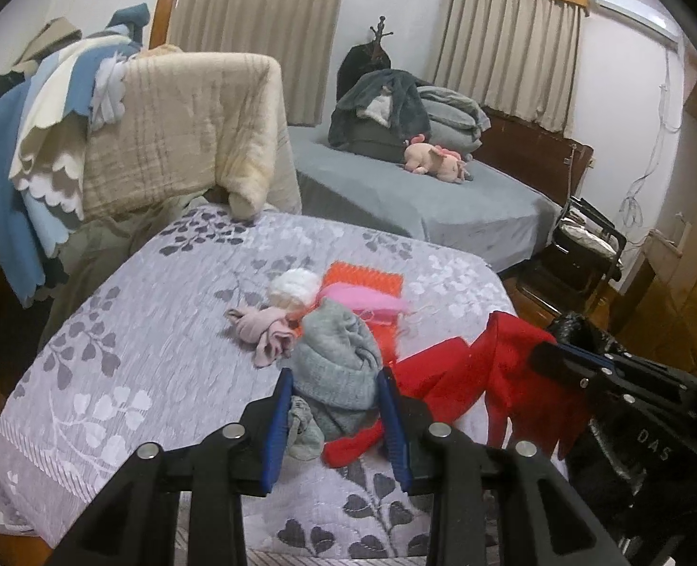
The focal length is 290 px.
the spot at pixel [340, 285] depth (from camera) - 30.3 centimetres.
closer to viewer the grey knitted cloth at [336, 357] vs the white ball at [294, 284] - The grey knitted cloth.
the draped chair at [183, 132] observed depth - 39.0 centimetres.
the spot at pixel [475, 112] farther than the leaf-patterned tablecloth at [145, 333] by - 100.2 centimetres.
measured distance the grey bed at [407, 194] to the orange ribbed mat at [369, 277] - 59.0 centimetres.
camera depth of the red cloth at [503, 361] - 16.1 centimetres.
